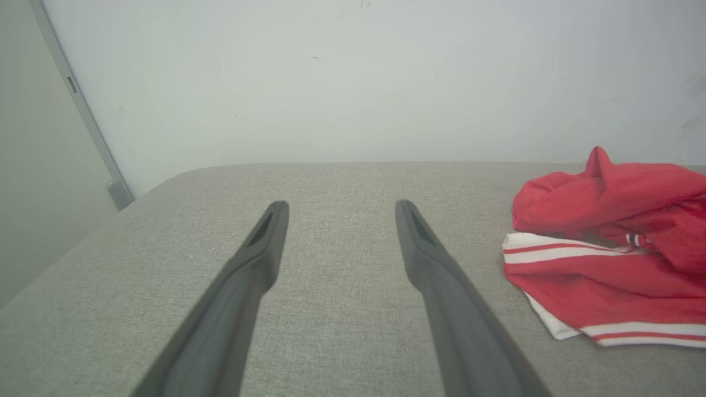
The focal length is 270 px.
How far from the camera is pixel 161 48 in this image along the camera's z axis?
585 millimetres

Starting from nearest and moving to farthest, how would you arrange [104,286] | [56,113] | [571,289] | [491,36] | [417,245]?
[417,245] → [571,289] → [104,286] → [491,36] → [56,113]

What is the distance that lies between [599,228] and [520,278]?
86mm

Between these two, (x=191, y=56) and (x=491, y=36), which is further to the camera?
(x=191, y=56)

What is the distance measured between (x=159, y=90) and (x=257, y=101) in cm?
24.4

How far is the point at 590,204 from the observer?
0.727 feet

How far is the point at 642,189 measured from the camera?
0.192 meters

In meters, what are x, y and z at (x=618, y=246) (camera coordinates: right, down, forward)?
(0.233, 0.048, 0.221)

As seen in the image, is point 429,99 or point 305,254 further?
point 429,99

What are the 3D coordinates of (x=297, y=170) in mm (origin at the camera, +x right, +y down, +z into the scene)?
(-89, -34, 458)

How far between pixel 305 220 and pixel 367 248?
0.293ft

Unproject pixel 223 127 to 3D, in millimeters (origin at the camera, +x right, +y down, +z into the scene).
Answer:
(-315, -158, 671)

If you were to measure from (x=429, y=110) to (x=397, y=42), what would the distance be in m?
0.161

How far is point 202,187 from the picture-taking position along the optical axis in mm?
430

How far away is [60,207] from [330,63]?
0.723 metres

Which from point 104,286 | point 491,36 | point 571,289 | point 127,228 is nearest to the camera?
point 571,289

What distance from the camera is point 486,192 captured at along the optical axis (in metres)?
0.355

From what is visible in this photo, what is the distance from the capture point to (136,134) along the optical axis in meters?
0.700

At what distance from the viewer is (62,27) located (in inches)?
22.40

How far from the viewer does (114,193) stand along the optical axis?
2.475 ft

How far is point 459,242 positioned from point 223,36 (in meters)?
0.613

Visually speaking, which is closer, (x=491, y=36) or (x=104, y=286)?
(x=104, y=286)

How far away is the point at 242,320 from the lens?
0.210 ft
